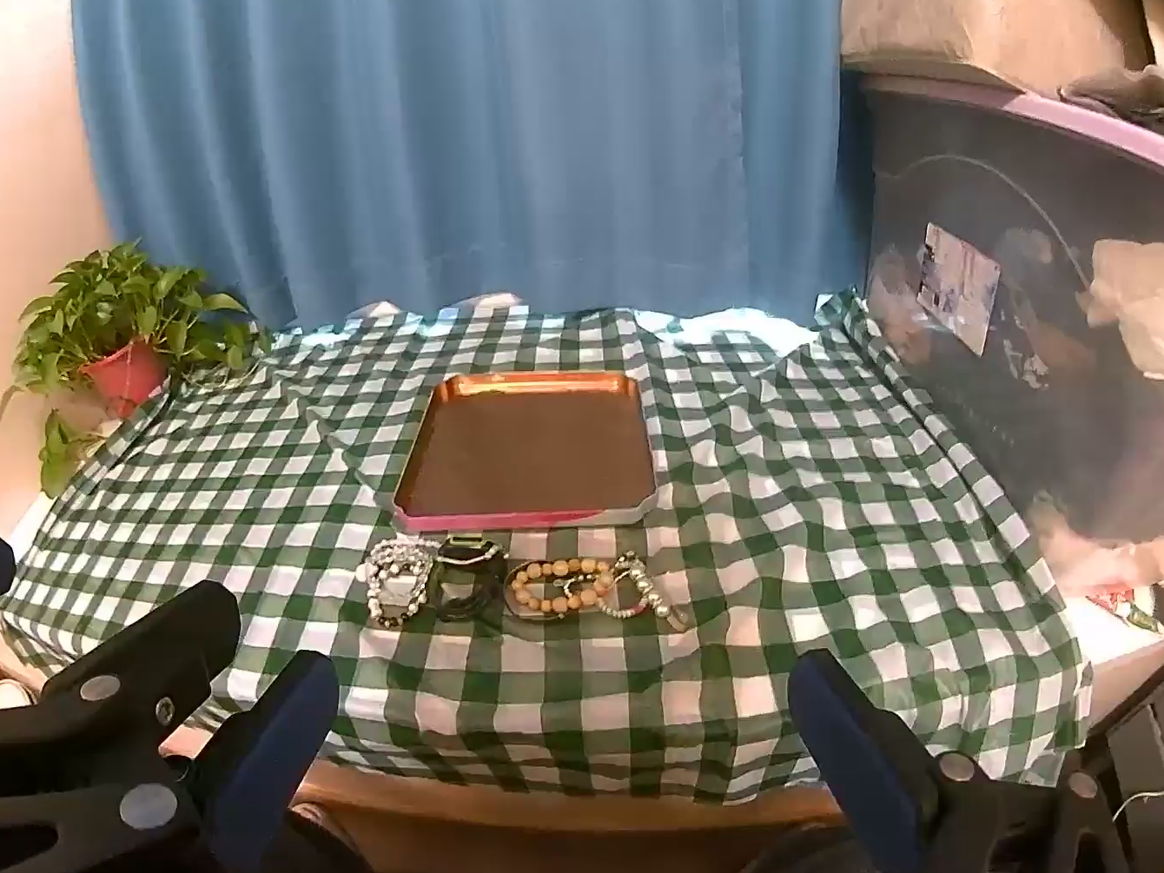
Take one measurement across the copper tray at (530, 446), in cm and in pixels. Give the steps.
True size ≈ 25.7 cm
Edges: (409, 455), (648, 445)
Apparent size = √((648 - 409)² + (455 - 445)²) = 239 px
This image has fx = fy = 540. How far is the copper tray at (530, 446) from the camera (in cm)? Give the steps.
Depth = focal length · true size / apparent size = 540 · 25.7 / 239 = 58.1 cm
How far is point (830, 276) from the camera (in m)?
0.717
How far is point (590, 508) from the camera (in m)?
0.499
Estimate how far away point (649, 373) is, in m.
0.661
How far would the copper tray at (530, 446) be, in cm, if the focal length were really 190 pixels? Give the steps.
Depth = focal length · true size / apparent size = 190 · 25.7 / 239 = 20.4 cm
